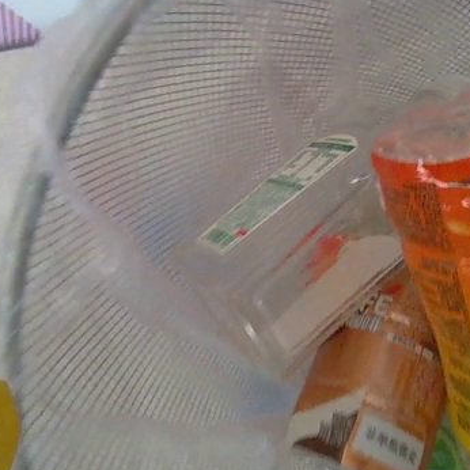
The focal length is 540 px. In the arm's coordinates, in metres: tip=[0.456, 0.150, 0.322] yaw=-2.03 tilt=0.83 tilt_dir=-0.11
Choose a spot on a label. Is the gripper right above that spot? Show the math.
Label: at (330, 151)
Going straight down, the gripper lands at: (379, 386)
Gap right in the picture ≈ -0.010 m
Gap up in the picture ≈ 0.093 m
Picture right, in the arm's axes = (cos(yaw), sin(yaw)) = (cos(-2.03), sin(-2.03)) = (-0.443, -0.896)
Picture up, in the arm's axes = (-sin(yaw), cos(yaw)) = (0.896, -0.443)
Move = gap right × picture right + gap up × picture up = -0.010 × (-0.443, -0.896) + 0.093 × (0.896, -0.443) = (0.088, -0.032) m
Target = tip + move = (0.456, 0.150) + (0.088, -0.032) = (0.544, 0.118) m
Distance to move = √(0.088² + (-0.032)²) = 0.094 m
Lined up (within 0.02 m)? 0.094 ≥ 0.02, so no
